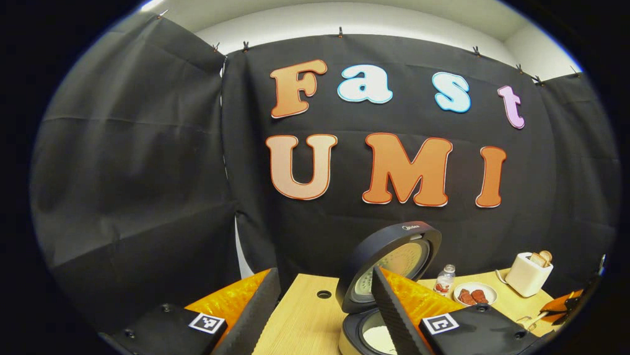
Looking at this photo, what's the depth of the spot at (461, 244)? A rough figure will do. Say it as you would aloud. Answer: Sixty-five centimetres.
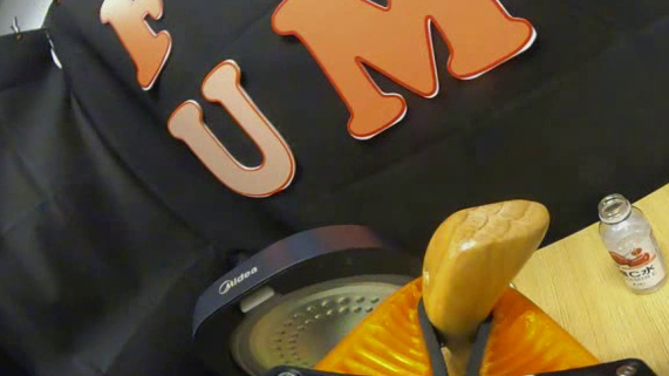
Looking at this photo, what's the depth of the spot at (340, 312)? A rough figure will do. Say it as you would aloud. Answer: Twenty-six centimetres.
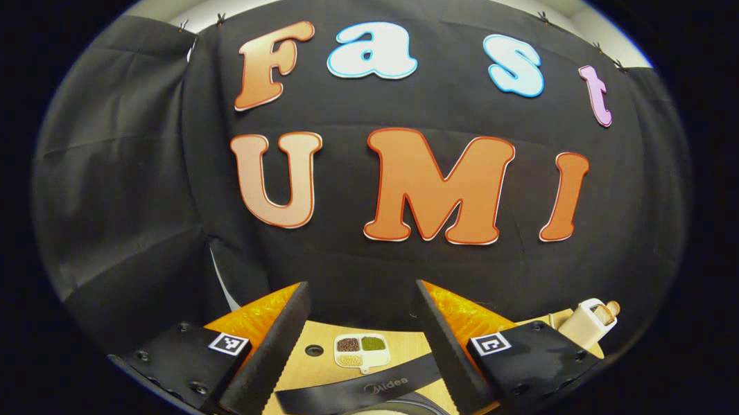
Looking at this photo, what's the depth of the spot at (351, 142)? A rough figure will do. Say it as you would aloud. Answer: Fifty centimetres.
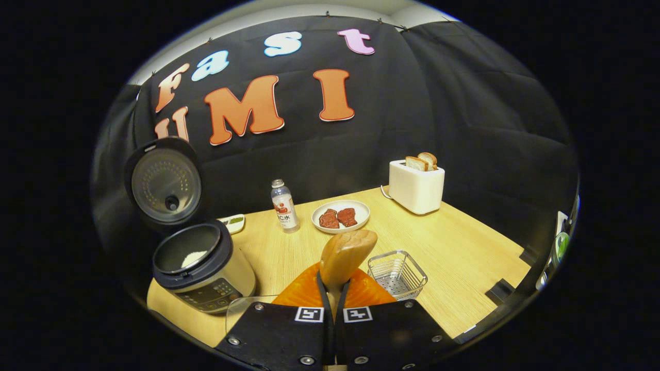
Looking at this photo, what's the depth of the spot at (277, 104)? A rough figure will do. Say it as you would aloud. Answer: Fifty-eight centimetres.
